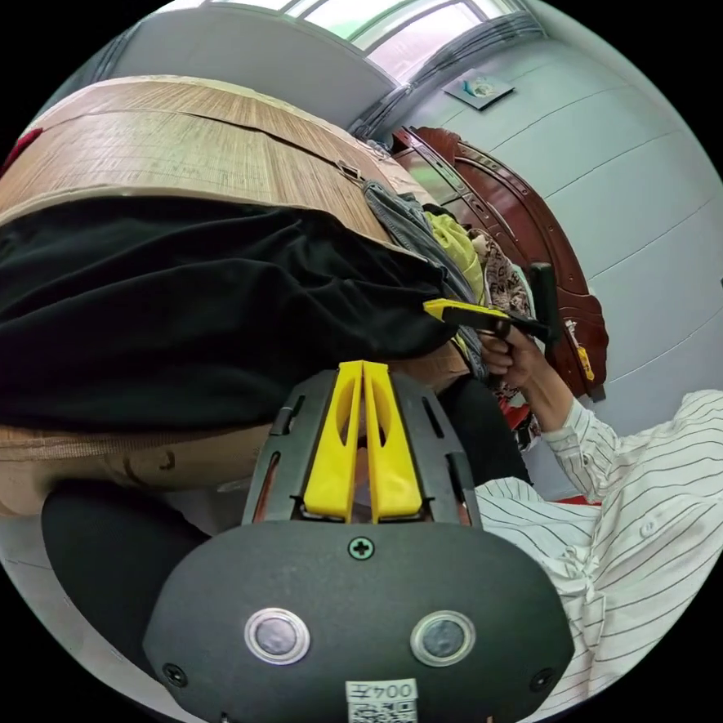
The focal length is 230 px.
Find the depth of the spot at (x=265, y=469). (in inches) 2.7 in
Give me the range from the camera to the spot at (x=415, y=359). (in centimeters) 40.6 cm
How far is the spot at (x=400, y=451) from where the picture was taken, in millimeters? 77 mm
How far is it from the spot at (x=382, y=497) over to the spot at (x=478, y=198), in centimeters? 174.9 cm
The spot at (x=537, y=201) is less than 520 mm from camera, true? no
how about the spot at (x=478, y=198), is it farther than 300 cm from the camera no
